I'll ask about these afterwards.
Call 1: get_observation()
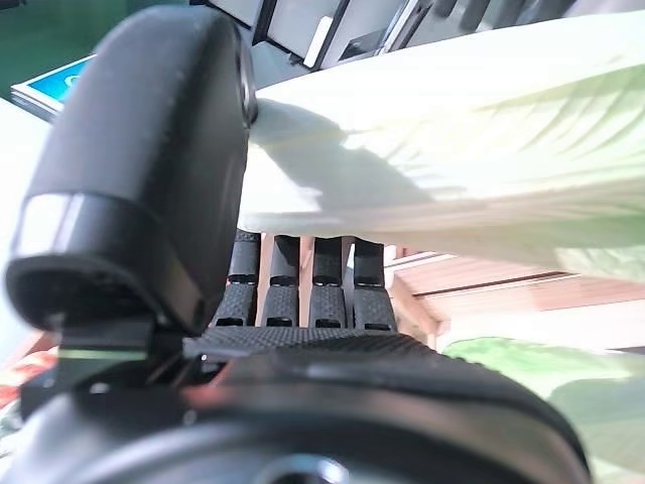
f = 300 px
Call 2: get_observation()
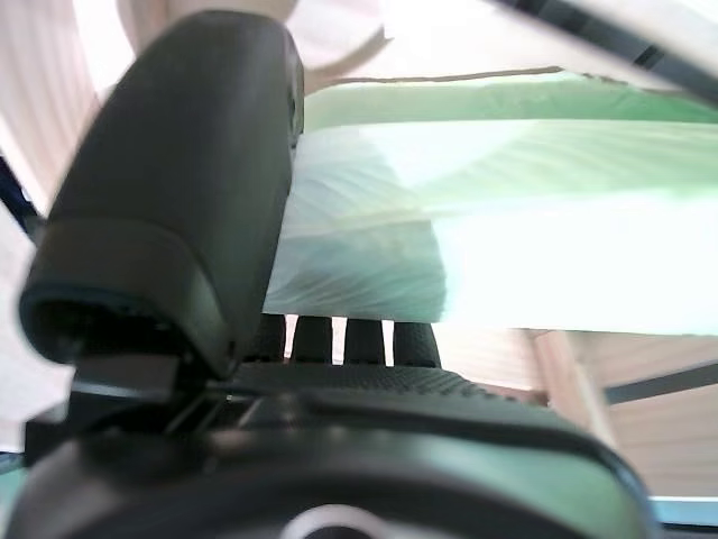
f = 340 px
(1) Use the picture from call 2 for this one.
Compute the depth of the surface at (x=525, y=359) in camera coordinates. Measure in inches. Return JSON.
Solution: {"answer_in": 11.9}
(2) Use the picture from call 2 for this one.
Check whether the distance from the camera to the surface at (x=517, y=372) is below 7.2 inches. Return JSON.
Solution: {"answer": false}
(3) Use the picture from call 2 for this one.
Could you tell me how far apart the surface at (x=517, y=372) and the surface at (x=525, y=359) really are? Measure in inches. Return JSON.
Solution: {"answer_in": 0.5}
